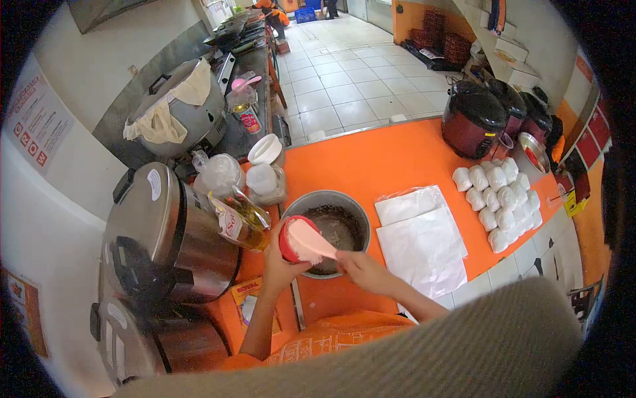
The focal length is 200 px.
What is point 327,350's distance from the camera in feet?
0.728

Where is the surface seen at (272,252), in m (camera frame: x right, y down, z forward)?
(-0.063, 0.099, 0.362)

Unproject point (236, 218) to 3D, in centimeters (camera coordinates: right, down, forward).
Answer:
(-17.9, 5.2, 49.7)

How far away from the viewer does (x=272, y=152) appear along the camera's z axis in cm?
68.6

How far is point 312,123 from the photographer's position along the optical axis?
6.661ft

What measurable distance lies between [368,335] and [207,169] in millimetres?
618

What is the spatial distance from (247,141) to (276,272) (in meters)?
0.738

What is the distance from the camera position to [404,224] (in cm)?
57.9

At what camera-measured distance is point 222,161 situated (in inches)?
26.31

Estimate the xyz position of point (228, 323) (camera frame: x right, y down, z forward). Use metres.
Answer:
(-0.261, 0.423, 0.553)

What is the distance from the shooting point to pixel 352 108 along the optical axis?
201.3 centimetres

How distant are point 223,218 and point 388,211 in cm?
48.6

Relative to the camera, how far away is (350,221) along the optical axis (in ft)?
1.986

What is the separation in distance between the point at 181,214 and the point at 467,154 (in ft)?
3.155

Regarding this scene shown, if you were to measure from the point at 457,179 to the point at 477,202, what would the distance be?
114 millimetres

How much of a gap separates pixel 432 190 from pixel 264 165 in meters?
0.570

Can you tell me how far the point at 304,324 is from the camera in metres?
0.512

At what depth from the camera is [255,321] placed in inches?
13.78
